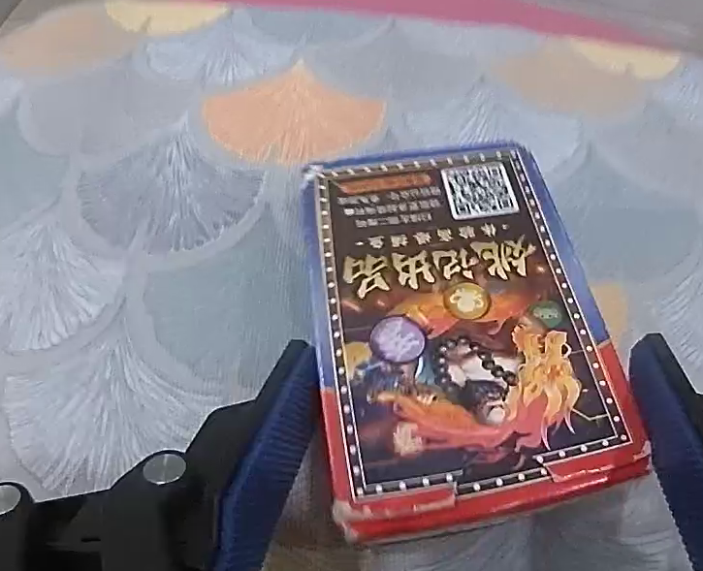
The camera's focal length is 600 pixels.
1. Depth comparison between the scale-pattern cloth at pixel (43, 238) and the spot at pixel (475, 383): which is farther? Reply in plain English.
Probably the scale-pattern cloth at pixel (43, 238).
2. Check whether the distance from the camera to the spot at pixel (58, 19) exceeds 47 centimeters.
No.
3. Depth of the spot at pixel (245, 385) from the viewer? Reply in plain English.
The spot at pixel (245, 385) sits about 14.3 centimeters away.
4. Determine whether the spot at pixel (357, 333) is positioned at a distance of less than 5 centimeters from the camera.
No.
5. What is the Euclidean distance between the spot at pixel (422, 179) and the scale-pattern cloth at pixel (43, 238)? Reply in plain English.
Around 11.5 centimeters.
6. What distance is the spot at pixel (353, 362) from the camera at? Reply in plain English.
Estimated at 12.2 centimeters.
